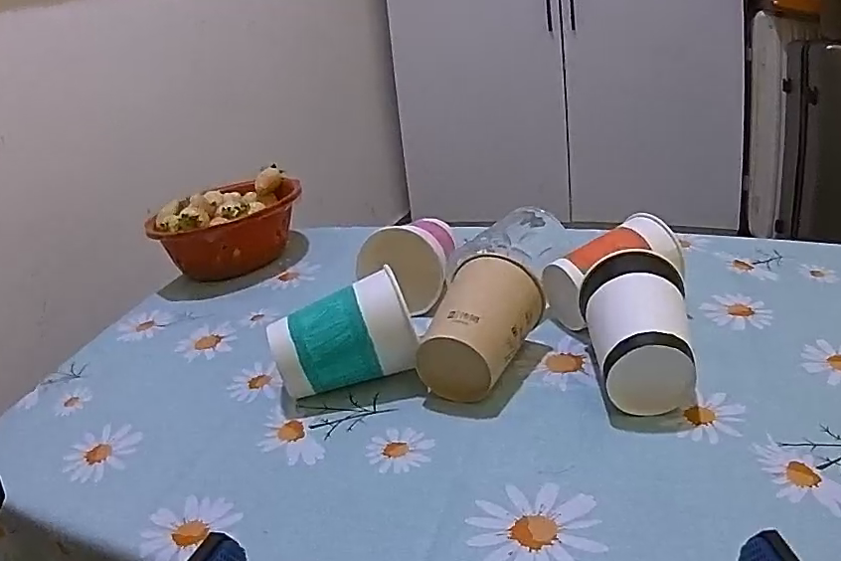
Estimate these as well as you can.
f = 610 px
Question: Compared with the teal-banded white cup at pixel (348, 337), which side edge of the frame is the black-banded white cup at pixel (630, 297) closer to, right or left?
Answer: Right

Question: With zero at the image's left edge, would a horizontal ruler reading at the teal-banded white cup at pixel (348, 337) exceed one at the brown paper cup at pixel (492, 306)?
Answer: No

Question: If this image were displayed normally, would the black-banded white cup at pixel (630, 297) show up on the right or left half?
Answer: Right

